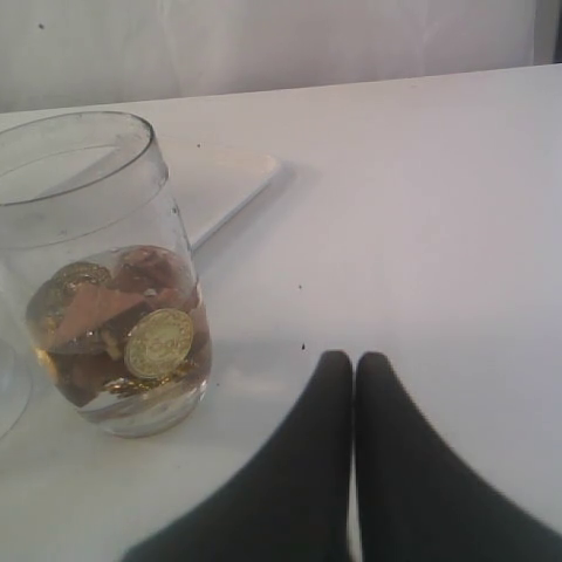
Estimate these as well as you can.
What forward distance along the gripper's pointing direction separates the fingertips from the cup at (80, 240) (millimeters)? 110
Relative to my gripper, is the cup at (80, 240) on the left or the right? left
